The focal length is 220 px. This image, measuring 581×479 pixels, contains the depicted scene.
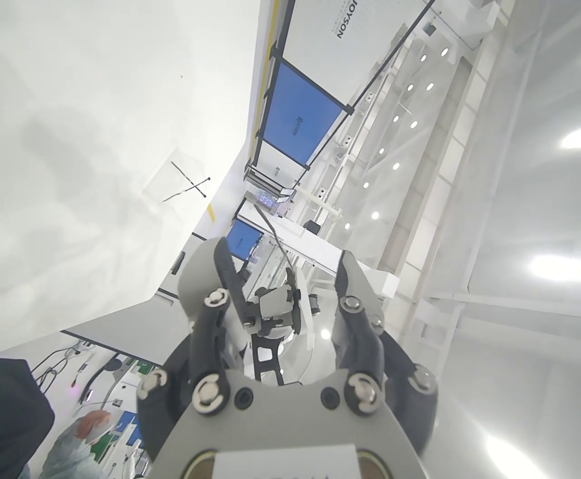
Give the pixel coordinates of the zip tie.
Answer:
(266, 219)

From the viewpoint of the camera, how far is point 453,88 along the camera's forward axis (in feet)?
14.15

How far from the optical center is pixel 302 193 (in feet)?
17.94

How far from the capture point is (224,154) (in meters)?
0.55

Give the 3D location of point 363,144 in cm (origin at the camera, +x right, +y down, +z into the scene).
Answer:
(206.1, -294.7, 553.7)

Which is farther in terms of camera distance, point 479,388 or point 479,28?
point 479,28

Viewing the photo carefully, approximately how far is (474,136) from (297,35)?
13.553 feet

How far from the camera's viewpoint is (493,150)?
3.46 metres

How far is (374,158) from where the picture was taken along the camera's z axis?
18.326 feet

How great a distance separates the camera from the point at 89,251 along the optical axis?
253 millimetres

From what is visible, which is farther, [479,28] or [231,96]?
[479,28]

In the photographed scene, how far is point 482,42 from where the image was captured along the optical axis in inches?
150.34

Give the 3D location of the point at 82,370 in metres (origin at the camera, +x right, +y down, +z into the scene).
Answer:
(-1.926, 1.096, 1.860)

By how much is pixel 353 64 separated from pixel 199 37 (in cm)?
210.8

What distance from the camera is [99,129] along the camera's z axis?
7.34 inches

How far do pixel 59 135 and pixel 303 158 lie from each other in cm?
334.3

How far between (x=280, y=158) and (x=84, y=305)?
3541 mm

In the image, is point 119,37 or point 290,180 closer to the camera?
point 119,37
